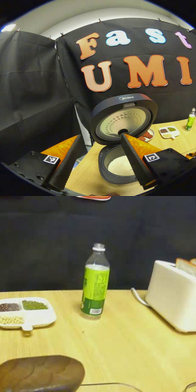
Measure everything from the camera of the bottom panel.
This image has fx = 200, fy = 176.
Prompt: More than 30 cm between the camera and the wooden table at x=109, y=344?
A: No
B: Yes
Response: B

Prompt: More than 40 cm between the camera and the spot at x=8, y=294?
A: Yes
B: No
Response: A

Prompt: More than 40 cm between the camera and the green-labelled bottle at x=95, y=282?
A: Yes
B: No
Response: A

Prompt: More than 120 cm between the camera and the spot at x=3, y=256?
A: No
B: Yes
Response: A

Prompt: More than 44 cm between the camera and the spot at x=156, y=268?
A: Yes
B: No
Response: A

Prompt: More than 60 cm between the camera and the spot at x=61, y=337?
A: Yes
B: No
Response: B

Prompt: Is it the spot at x=45, y=223 or the spot at x=37, y=347 that's farther from the camera?
A: the spot at x=45, y=223
B: the spot at x=37, y=347
Response: A

